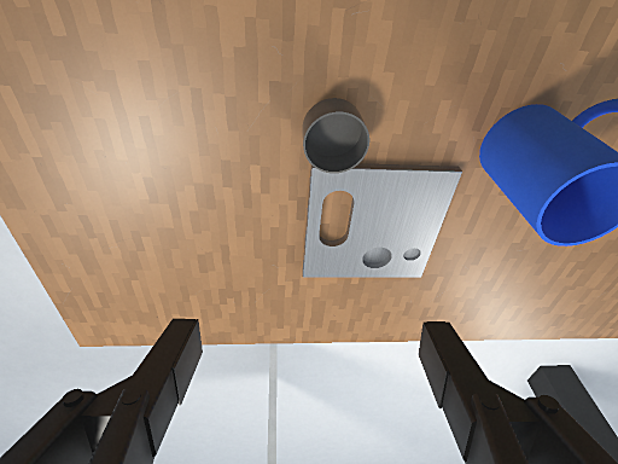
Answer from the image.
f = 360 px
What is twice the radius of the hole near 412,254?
2 cm.
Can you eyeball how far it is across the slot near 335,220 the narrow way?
3 cm.
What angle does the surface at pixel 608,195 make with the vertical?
0 deg.
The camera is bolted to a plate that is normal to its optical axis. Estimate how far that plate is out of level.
40 deg.
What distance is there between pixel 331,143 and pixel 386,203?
9 cm.
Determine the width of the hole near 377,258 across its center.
3 cm.
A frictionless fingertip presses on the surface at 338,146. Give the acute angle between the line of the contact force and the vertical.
1 deg.
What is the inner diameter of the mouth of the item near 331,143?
5 cm.
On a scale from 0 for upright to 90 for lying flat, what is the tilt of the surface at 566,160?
0 deg.
